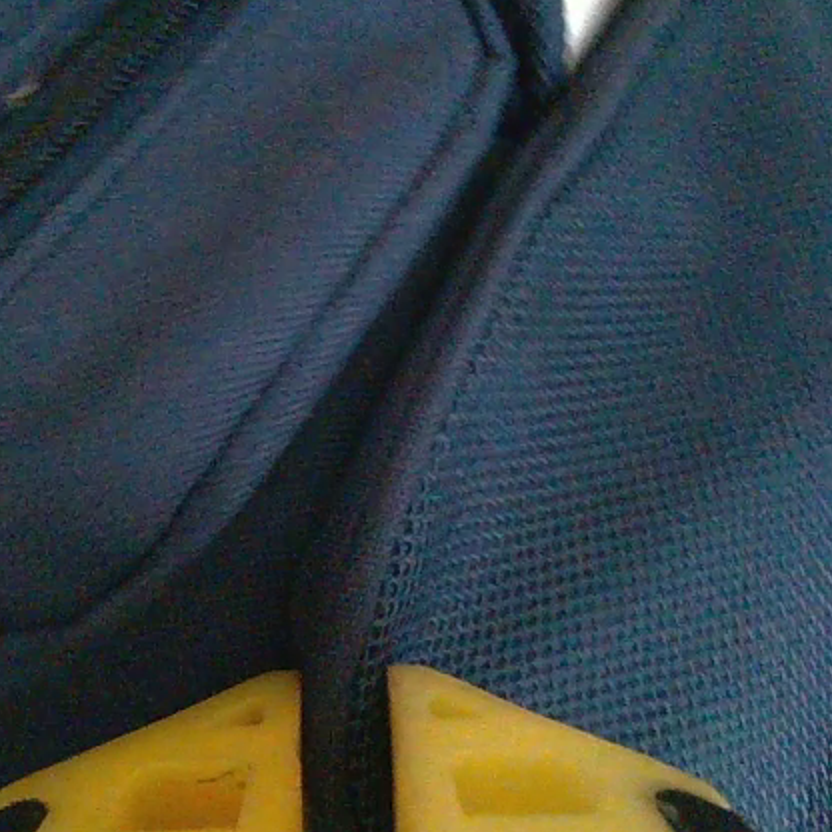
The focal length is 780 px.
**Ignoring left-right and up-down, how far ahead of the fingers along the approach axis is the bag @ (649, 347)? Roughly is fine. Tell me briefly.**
About 59 mm.

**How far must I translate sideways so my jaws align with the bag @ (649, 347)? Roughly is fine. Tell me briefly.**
For the bag @ (649, 347): 53 mm right.

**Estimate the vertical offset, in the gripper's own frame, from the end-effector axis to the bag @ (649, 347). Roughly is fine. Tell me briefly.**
That's 25 mm up, gripper frame.

